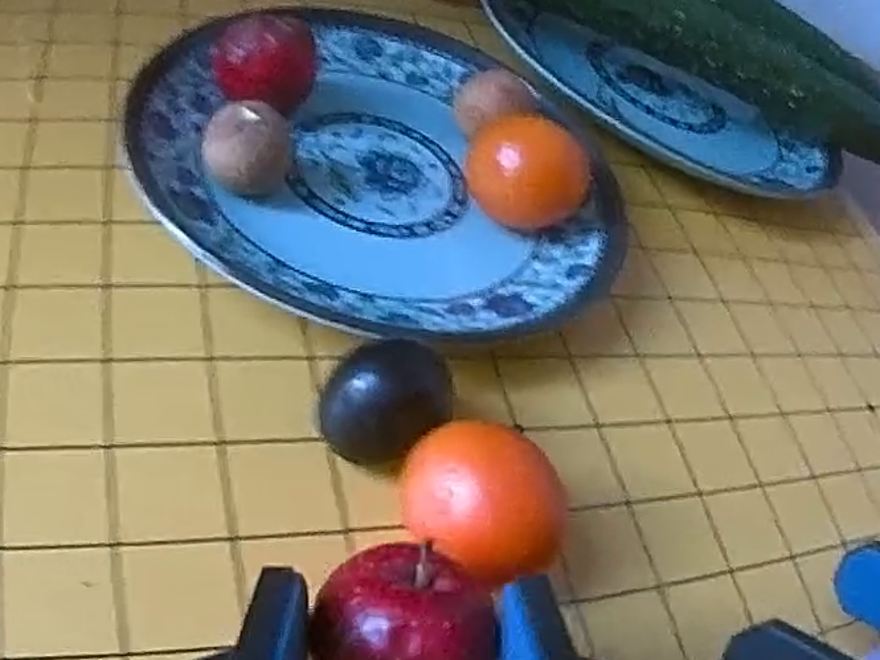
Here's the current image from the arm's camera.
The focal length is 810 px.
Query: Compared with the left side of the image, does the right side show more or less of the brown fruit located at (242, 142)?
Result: less
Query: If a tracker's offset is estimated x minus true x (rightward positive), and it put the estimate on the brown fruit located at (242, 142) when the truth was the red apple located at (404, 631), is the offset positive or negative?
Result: negative
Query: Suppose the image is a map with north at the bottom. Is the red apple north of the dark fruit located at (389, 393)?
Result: yes
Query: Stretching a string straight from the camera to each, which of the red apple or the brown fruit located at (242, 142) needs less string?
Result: the red apple
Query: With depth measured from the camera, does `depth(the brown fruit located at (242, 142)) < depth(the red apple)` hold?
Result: no
